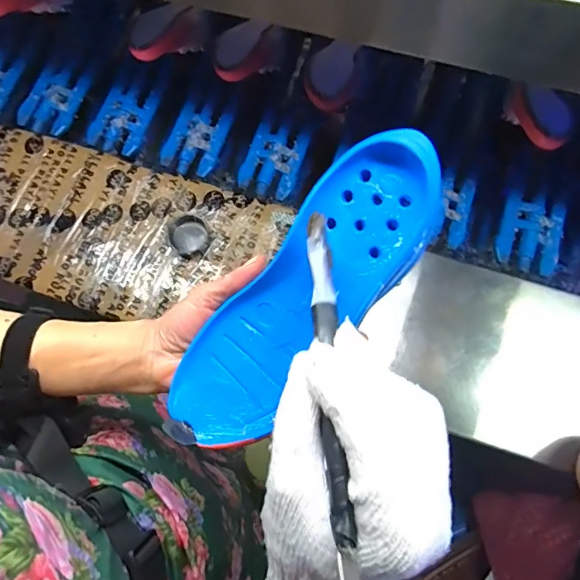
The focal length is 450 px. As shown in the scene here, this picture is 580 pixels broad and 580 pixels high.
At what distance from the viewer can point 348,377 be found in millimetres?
207

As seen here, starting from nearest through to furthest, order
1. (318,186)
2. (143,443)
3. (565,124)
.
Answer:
(318,186)
(143,443)
(565,124)

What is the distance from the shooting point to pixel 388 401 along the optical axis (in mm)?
208

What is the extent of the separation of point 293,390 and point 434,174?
0.486ft

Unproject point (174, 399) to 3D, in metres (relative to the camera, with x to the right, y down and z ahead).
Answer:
(-0.079, 0.075, 0.306)

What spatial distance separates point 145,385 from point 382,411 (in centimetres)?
20.1

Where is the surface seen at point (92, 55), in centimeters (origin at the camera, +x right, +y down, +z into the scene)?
(-35.5, -42.2, 80.4)

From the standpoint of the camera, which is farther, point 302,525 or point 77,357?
point 77,357

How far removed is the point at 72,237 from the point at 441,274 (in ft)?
1.837

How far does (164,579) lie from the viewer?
1.065 ft

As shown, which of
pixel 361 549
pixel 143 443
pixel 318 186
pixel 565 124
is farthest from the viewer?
pixel 565 124

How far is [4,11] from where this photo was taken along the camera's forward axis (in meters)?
0.730

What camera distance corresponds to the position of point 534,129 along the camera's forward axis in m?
0.610

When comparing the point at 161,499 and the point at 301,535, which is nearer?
the point at 301,535

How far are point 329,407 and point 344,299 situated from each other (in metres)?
0.100

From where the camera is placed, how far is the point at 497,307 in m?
0.627

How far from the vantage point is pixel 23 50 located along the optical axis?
804 millimetres

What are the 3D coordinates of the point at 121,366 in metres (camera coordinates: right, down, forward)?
(-0.125, 0.057, 0.333)

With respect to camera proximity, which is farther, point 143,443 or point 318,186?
point 143,443

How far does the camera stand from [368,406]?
0.203 m

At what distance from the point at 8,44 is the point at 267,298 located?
0.847 meters

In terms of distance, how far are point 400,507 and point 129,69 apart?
2.716ft

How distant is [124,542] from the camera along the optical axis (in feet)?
1.006
